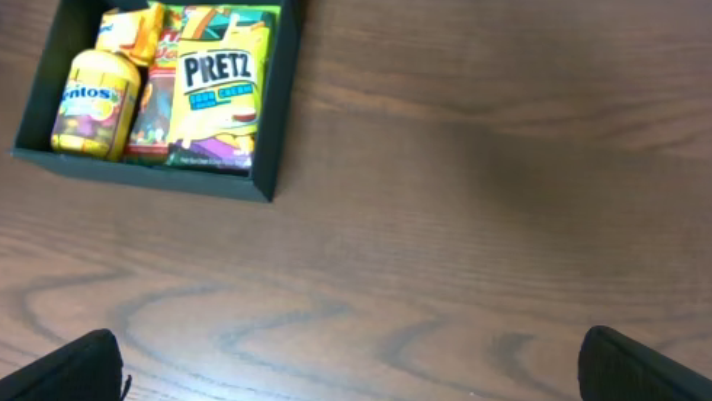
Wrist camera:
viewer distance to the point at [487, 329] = 409 millimeters
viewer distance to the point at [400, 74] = 461 millimeters
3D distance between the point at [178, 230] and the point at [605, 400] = 400 millimeters
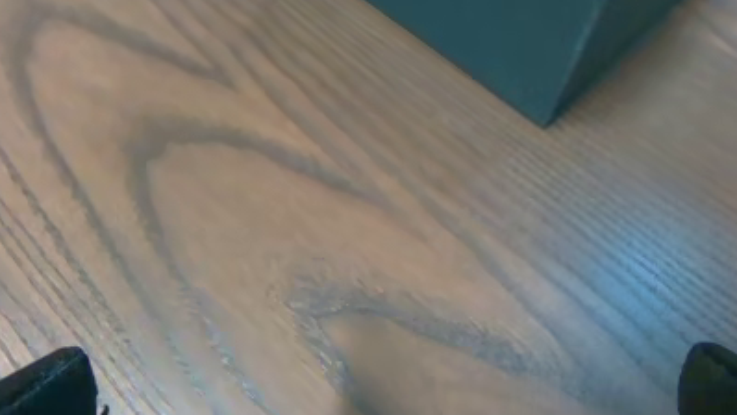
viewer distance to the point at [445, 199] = 232 millimeters
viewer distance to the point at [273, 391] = 195 millimeters
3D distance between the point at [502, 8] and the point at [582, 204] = 83 millimeters
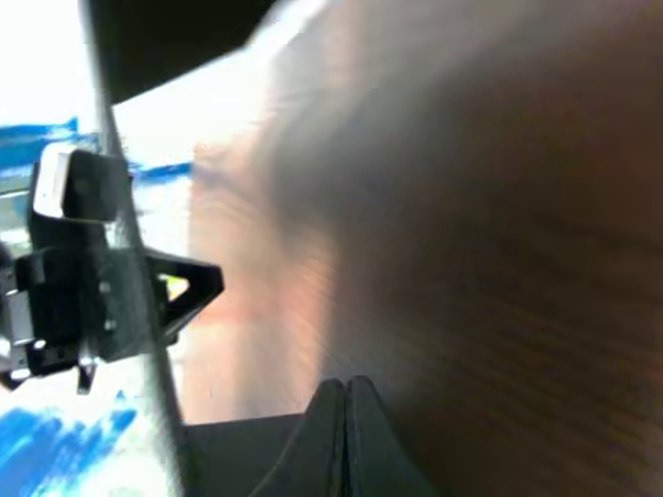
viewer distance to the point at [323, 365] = 278 millimeters
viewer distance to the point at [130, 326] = 251 millimeters
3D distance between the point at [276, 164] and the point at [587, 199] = 296 millimeters
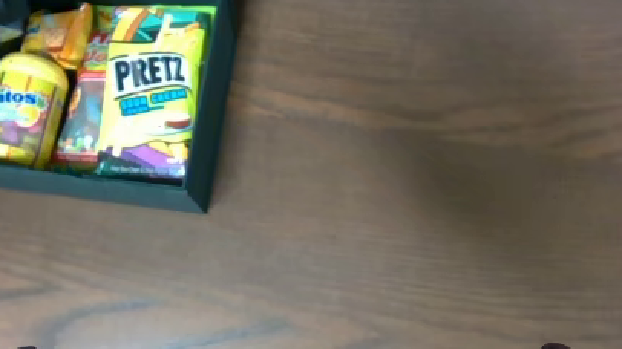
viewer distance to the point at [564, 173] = 451 millimeters
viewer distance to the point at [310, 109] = 460 millimeters
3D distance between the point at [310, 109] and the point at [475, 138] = 151 millimeters
